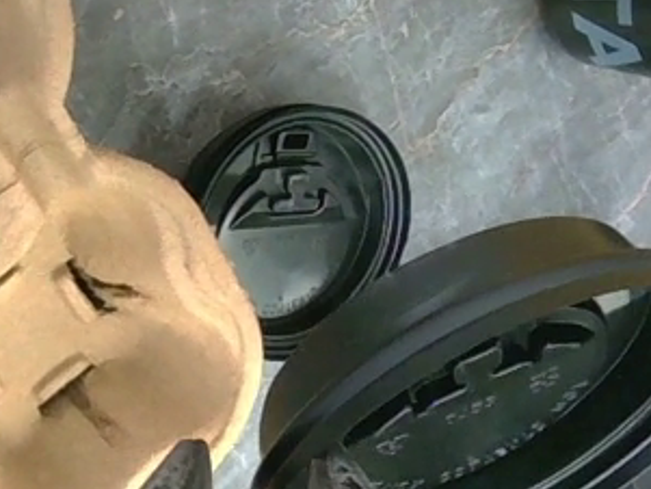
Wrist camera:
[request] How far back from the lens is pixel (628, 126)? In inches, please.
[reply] 18.7 inches
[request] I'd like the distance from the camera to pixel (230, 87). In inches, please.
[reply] 13.3 inches
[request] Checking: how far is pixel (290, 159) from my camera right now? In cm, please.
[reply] 32.5 centimeters
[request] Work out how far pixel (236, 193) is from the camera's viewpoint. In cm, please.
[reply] 31.7 centimeters
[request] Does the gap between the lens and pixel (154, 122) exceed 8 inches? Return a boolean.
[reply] true
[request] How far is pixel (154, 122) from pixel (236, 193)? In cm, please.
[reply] 3.9 centimeters
